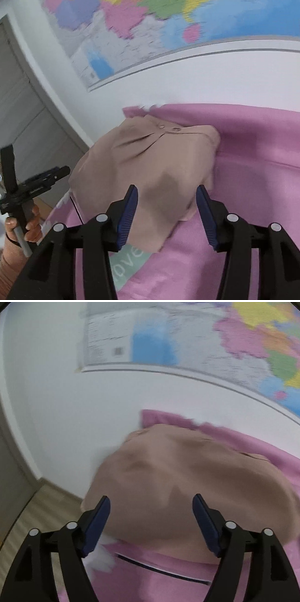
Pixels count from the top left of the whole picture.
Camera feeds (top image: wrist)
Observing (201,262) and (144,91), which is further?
(144,91)

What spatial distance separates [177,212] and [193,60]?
22.6 cm

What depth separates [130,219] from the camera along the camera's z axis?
0.299 feet

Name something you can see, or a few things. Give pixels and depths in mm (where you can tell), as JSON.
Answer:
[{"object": "white wall", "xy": [239, 77], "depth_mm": 177}, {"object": "map", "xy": [190, 20]}, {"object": "pink bedspread", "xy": [277, 189]}]

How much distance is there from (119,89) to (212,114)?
0.278m

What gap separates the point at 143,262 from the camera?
15.8 centimetres

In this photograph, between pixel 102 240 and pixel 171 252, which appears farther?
pixel 171 252

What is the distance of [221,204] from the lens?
3.33 inches

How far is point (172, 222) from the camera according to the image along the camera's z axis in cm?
17.2

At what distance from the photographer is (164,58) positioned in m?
0.239

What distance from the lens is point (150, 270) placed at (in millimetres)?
147

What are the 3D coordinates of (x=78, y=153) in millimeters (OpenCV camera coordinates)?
(-629, 24, 1234)

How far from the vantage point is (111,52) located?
30.3 cm

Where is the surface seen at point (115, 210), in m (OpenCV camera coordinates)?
(-0.021, 0.036, 0.086)

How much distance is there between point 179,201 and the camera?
0.586 feet

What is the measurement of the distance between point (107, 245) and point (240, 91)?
0.249m

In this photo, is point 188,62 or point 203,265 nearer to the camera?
point 203,265

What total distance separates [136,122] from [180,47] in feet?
0.628
